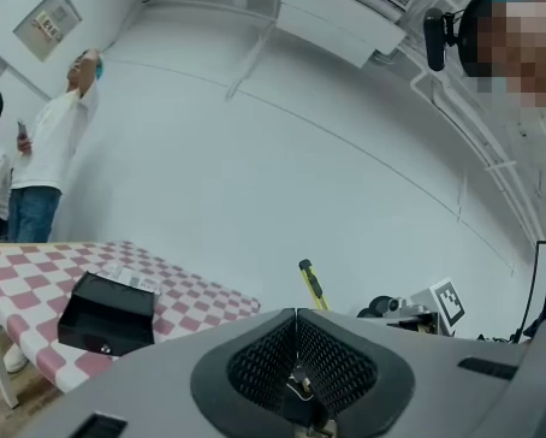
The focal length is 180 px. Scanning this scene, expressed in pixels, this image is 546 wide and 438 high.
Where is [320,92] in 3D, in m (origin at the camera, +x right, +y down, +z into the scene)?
(0.380, -1.087, 1.319)

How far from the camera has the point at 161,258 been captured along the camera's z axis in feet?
3.783

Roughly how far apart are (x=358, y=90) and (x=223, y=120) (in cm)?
124.8

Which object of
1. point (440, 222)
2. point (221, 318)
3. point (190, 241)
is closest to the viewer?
point (221, 318)

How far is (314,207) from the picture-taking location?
4.078 ft

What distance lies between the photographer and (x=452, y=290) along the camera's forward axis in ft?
0.541

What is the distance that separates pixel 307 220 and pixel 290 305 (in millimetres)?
601

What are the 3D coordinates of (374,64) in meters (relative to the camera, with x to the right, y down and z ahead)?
(0.899, -1.449, 1.208)

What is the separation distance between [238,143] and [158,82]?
998mm

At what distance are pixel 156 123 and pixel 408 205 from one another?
216.2 centimetres

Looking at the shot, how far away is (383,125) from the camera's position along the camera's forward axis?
1.340m

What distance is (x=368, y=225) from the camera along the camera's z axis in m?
1.263

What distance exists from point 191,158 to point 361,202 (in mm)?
1285

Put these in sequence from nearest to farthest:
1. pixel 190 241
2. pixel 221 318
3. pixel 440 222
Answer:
1. pixel 221 318
2. pixel 190 241
3. pixel 440 222

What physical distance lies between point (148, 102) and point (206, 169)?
33.11 inches

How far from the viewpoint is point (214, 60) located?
1.279 m

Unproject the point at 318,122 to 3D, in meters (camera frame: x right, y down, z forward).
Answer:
(0.342, -0.767, 1.294)

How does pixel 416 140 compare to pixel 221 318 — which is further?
pixel 416 140

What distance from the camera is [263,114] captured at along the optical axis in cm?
127.0

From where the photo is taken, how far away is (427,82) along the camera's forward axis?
3.401 feet

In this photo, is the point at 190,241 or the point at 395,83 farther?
the point at 395,83

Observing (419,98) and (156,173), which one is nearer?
(156,173)

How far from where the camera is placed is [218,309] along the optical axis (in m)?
0.827
